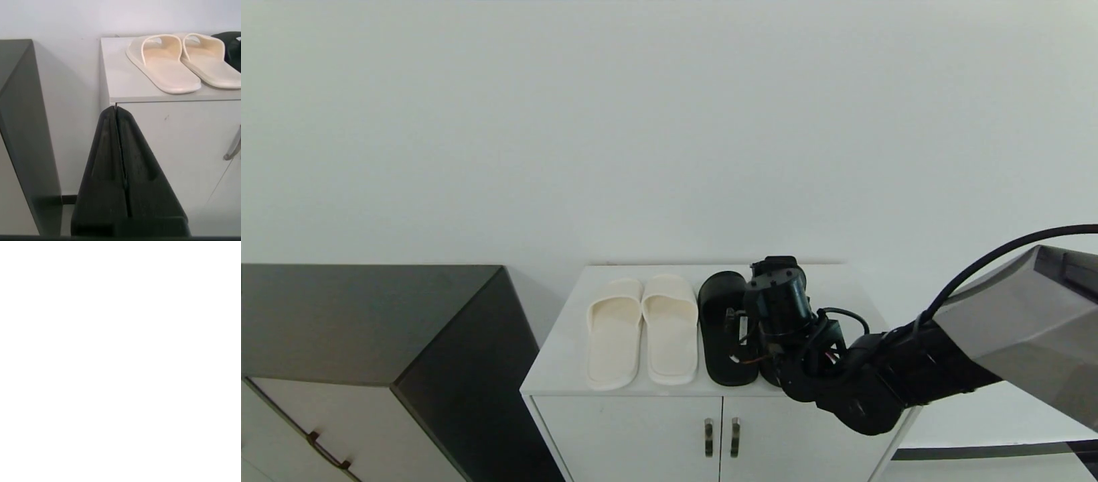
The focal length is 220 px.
Taking depth into account, the cream slippers at <185, 57> and the point at <189, 175> are 9.2in apart.
Of the two, the point at <85, 148> and the cream slippers at <185, 57>, the farther is the point at <85, 148>.
The real-world distance between the point at <85, 148> and the point at <63, 30> is approximately 15.5in.
